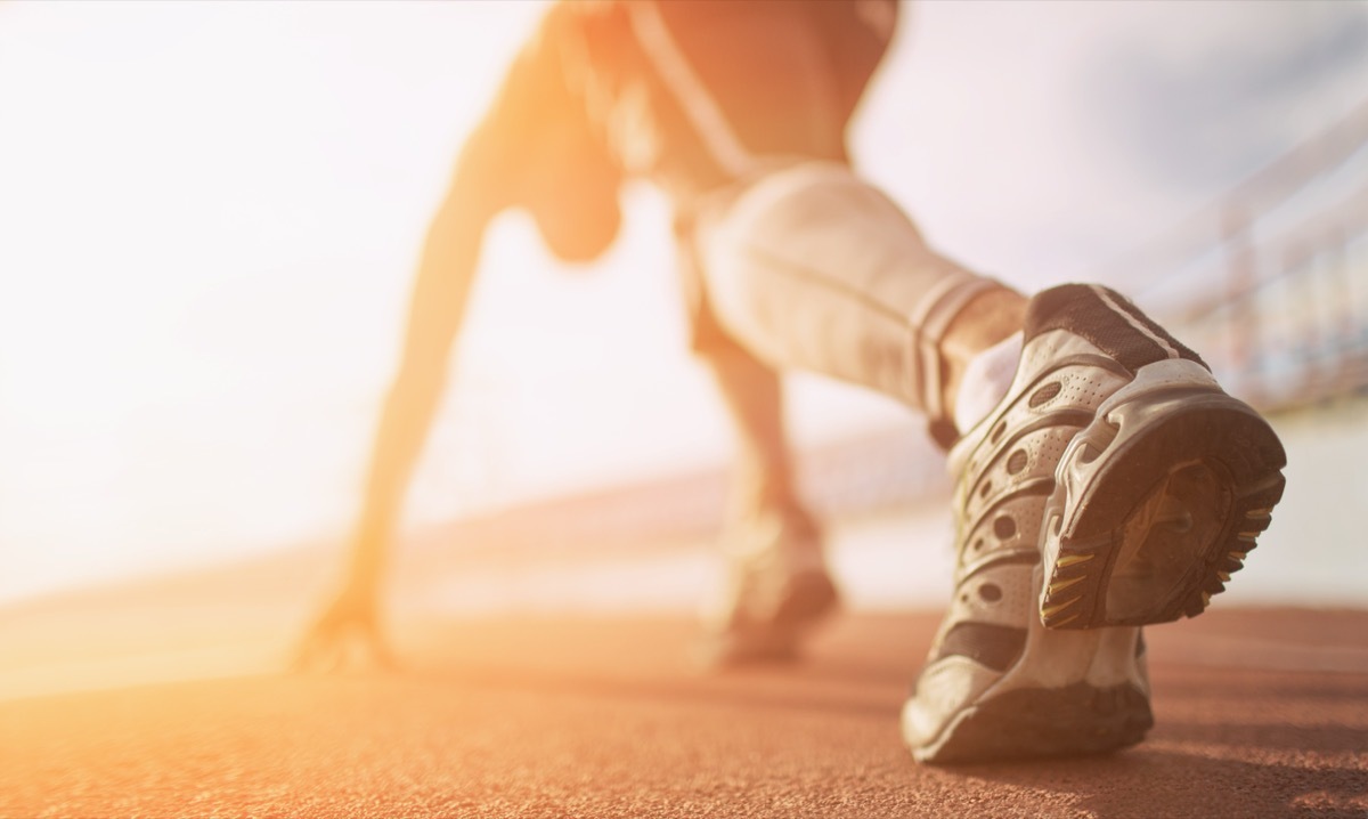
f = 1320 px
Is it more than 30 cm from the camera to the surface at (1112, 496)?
yep
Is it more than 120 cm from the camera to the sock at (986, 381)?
nope
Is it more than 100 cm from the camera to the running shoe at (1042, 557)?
nope
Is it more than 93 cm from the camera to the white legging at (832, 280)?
nope
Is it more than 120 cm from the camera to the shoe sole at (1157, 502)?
nope
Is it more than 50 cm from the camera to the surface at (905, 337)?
yep
